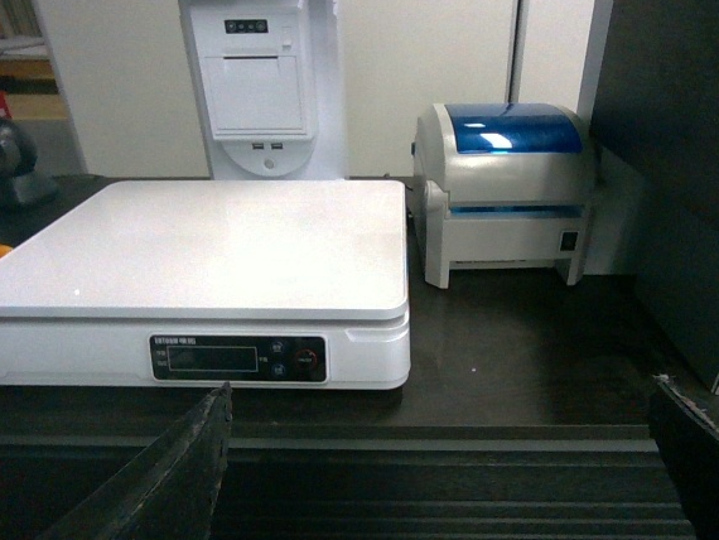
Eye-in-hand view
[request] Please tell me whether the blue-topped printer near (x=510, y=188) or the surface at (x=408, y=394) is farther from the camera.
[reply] the blue-topped printer near (x=510, y=188)
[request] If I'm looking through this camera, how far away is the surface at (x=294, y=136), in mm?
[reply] 631 mm
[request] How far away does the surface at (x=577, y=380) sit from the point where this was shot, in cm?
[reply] 41.7 cm
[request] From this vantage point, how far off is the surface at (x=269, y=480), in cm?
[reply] 40.3 cm
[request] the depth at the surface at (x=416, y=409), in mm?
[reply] 397 mm
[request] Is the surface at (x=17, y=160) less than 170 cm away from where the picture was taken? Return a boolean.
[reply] true
